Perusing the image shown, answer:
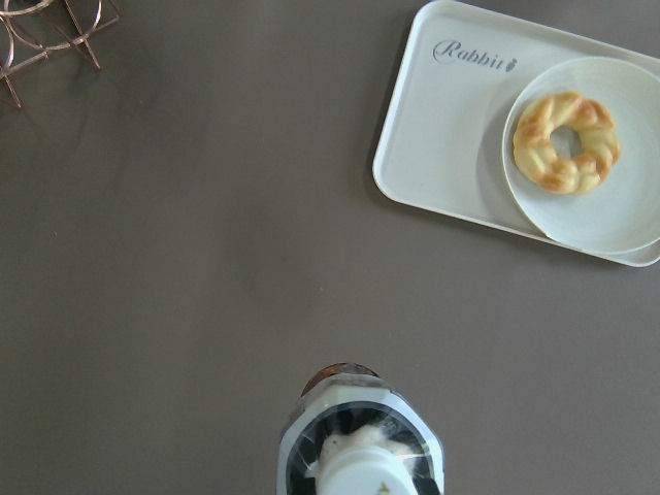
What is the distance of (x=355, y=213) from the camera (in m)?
0.524

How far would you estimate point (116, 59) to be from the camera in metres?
0.508

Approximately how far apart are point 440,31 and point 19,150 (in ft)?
1.543

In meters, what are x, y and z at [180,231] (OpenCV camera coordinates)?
(-0.158, -0.020, 0.506)

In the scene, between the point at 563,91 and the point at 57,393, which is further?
the point at 563,91

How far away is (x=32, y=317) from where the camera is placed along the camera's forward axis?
48.9 centimetres

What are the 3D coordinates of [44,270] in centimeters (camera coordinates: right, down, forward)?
(-29.4, 2.1, 49.3)

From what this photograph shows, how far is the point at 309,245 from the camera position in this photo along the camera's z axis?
0.517m

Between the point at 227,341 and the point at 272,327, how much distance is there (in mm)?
49

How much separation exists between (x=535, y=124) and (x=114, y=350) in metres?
0.492

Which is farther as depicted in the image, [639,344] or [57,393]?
[639,344]

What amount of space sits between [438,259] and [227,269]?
0.228 meters

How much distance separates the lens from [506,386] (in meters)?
0.523

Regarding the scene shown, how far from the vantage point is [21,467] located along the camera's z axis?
478mm

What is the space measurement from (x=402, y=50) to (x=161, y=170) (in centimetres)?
29.6

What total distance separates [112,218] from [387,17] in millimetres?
375

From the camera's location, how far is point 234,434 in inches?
19.49

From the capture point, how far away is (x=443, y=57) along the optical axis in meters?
0.533

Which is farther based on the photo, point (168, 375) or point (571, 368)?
point (571, 368)

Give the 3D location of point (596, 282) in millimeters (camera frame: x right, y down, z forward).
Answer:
(299, 36, 538)

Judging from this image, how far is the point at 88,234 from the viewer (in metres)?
0.499
